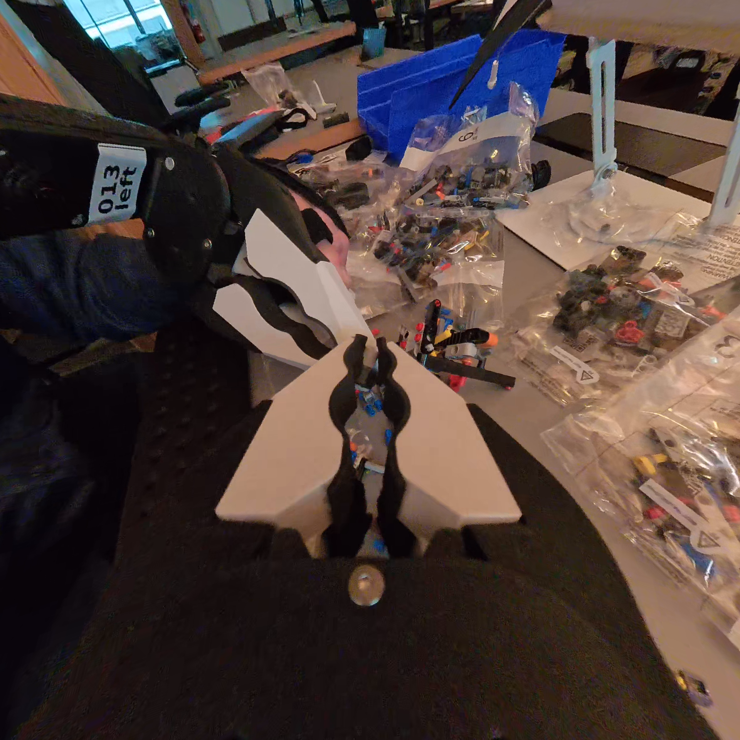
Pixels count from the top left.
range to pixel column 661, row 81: 1.75 metres
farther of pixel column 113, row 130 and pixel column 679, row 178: pixel column 679, row 178
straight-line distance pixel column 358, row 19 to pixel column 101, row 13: 3.87 metres
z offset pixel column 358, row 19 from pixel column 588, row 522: 3.42 metres
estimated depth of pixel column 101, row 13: 4.35 metres
